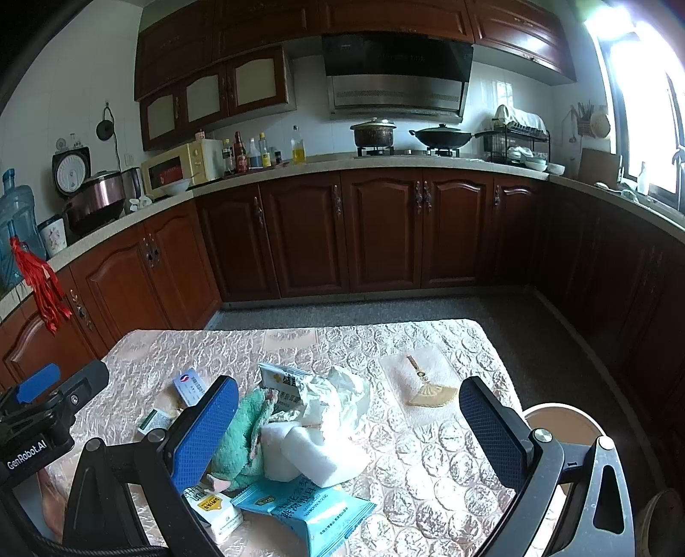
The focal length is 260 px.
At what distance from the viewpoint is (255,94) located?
44.32 inches

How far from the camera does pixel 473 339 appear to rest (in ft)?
1.360

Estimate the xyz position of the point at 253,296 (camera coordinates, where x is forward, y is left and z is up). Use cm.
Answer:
(151.2, 54.3, 4.4)

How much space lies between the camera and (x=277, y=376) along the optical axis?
0.330m

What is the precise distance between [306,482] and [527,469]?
0.726ft

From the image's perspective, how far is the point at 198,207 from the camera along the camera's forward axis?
1219 millimetres

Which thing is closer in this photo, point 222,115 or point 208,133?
point 222,115

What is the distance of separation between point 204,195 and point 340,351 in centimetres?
124.8

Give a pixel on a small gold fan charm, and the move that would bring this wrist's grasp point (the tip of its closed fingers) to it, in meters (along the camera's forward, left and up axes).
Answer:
(428, 392), offset (0.208, -0.114, -0.084)

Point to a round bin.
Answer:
(561,420)

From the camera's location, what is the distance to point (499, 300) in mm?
1440

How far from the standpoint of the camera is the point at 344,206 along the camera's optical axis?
4.073 ft

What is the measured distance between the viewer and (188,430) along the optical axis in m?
0.069

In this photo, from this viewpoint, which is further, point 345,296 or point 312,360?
point 345,296

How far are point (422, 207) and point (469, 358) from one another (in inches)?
41.33

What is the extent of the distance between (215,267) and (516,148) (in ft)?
6.925

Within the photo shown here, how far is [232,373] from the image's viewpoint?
0.401m

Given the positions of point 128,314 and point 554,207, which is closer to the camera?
point 128,314

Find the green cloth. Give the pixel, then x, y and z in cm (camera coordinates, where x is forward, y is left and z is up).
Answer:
(240, 432), at (23.8, 10.9, -13.5)

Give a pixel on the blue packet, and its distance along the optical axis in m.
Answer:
[308,514], 0.172 m

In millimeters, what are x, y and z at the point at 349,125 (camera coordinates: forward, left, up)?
(1457, -30, 1178)
